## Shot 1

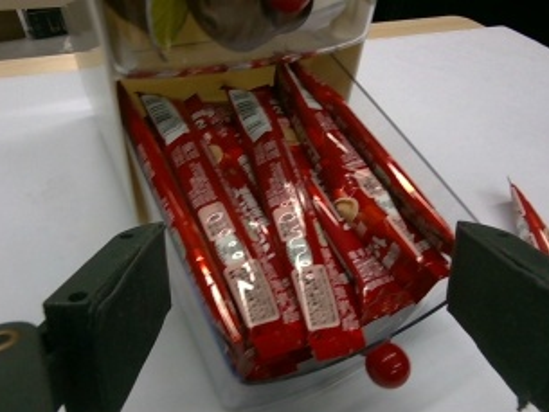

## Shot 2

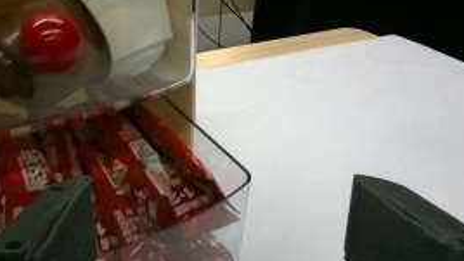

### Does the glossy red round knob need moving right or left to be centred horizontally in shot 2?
right

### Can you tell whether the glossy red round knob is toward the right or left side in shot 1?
right

